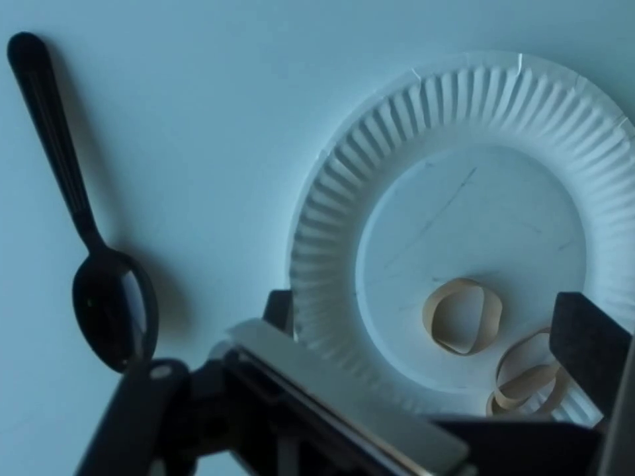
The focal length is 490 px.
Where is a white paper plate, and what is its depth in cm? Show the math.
Pixel: (481, 182)
Edge pixels: (384, 88), (523, 334)
Size in the image = √((523 - 384)² + (334 - 88)²) = 283 px
True size ≈ 16.0 cm
Depth = focal length × true size / size in the image = 490 × 16.0 / 283 = 27.7 cm
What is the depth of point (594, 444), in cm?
8.8
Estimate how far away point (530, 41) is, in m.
0.265
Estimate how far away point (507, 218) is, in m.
0.273
